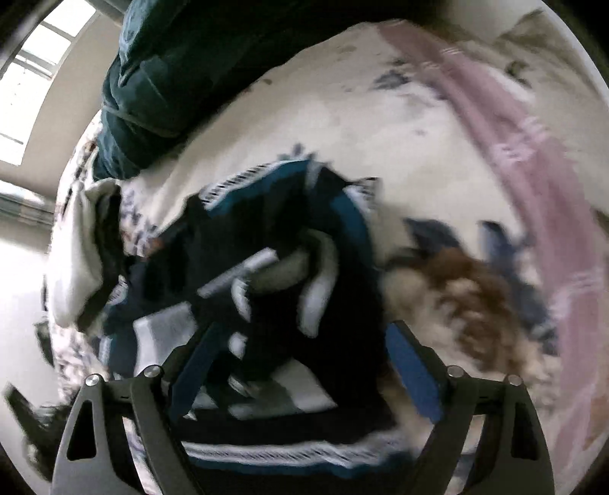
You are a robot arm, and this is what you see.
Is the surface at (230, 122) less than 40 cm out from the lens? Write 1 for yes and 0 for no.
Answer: 1
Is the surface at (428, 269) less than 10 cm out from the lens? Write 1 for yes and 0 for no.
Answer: 0
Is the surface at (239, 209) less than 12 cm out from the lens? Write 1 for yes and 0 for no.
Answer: 0
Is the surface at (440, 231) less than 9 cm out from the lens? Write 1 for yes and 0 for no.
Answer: 0
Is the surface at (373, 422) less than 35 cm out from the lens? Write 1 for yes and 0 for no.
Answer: 1
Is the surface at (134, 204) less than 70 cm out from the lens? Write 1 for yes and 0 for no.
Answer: 1
